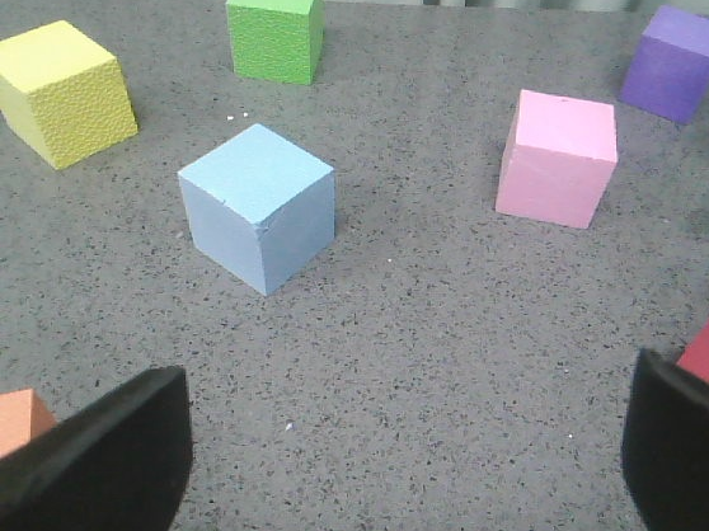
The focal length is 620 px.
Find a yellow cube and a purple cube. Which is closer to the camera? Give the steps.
Yellow cube: at (64, 90), depth ≈ 38.1 cm
Purple cube: at (679, 53), depth ≈ 47.3 cm
Depths: 38.1 < 47.3
Closer: yellow cube
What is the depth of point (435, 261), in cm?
38.8
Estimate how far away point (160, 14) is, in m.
0.546
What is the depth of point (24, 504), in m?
0.061
